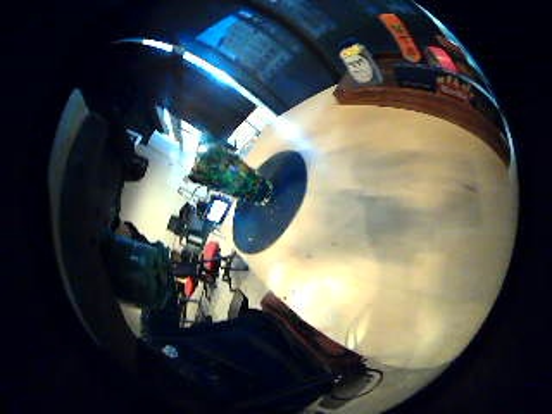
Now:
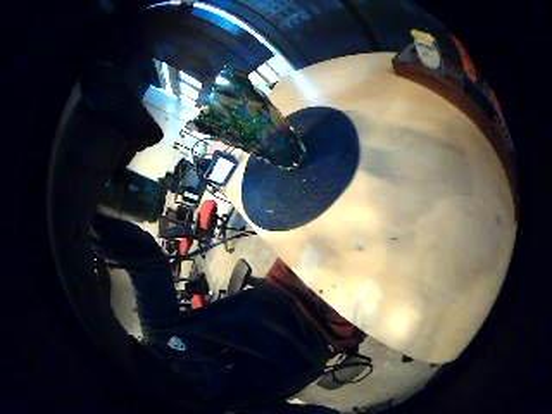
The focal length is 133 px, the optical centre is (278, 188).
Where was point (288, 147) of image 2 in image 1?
[258, 188]
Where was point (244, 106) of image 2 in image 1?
[219, 166]
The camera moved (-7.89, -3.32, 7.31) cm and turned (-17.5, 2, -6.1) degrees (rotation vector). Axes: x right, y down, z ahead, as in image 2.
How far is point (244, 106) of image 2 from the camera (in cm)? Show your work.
In image 1: (219, 166)
Lens distortion: too large to triangulate
Depth ≈ 14.5 cm
